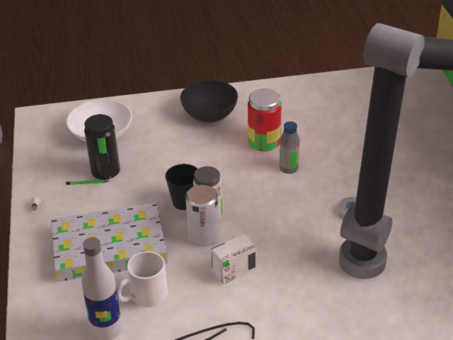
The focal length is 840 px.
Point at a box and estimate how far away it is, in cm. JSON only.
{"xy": [233, 258], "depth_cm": 165.3}
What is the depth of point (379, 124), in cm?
147.9
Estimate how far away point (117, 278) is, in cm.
170.4
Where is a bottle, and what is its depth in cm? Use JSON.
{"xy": [100, 293], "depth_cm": 149.6}
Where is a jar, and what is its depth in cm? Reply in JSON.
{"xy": [264, 120], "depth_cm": 193.7}
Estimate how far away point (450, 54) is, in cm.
147.8
